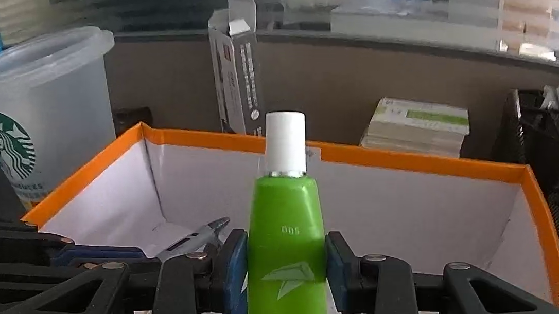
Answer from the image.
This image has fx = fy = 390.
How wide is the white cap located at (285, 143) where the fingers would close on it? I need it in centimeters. ~1.4 centimetres
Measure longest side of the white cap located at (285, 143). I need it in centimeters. ~2.2 centimetres
